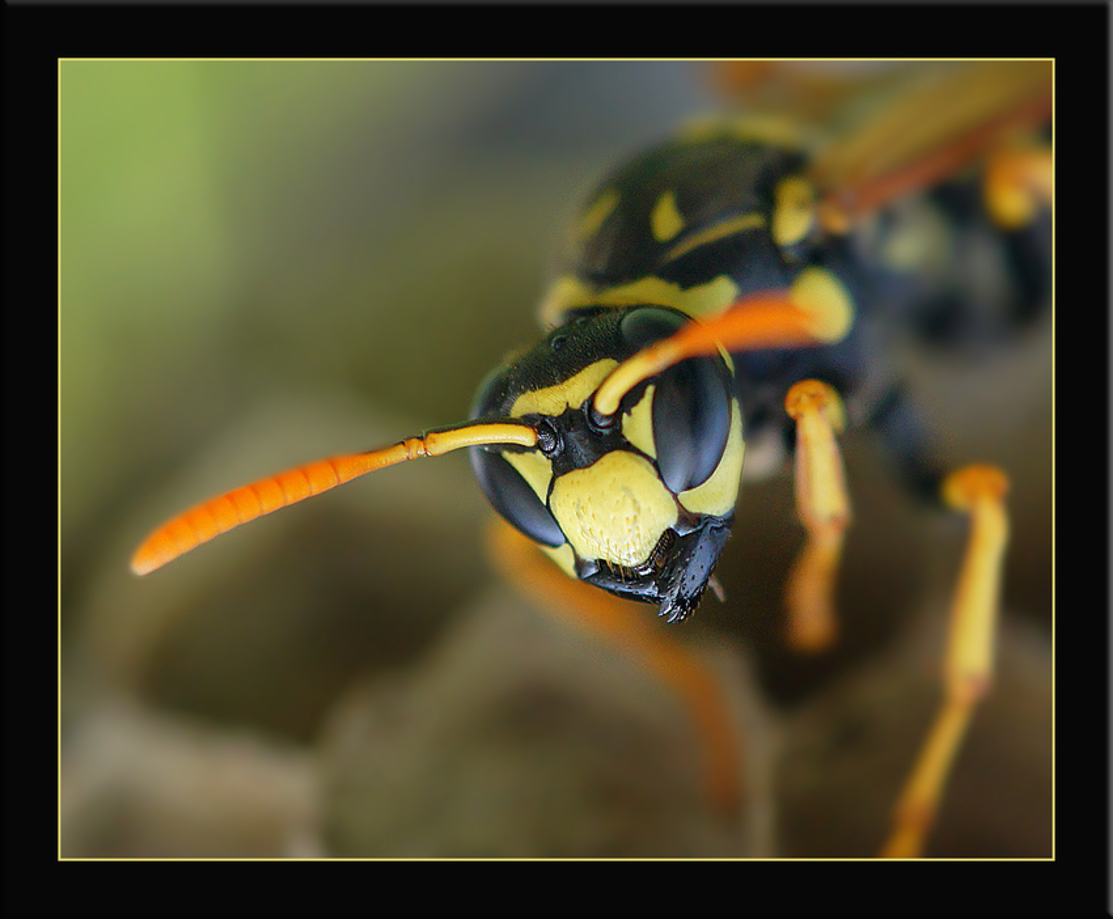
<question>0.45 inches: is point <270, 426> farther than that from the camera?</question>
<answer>yes</answer>
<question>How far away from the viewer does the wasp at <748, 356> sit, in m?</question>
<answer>about 0.019 meters</answer>
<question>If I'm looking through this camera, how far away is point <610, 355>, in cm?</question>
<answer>about 1.7 centimeters</answer>
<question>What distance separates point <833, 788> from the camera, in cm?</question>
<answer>about 2.0 centimeters</answer>
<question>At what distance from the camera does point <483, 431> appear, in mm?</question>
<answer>about 17 millimeters</answer>
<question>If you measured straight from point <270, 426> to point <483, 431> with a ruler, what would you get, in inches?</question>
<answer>about 0.3 inches</answer>
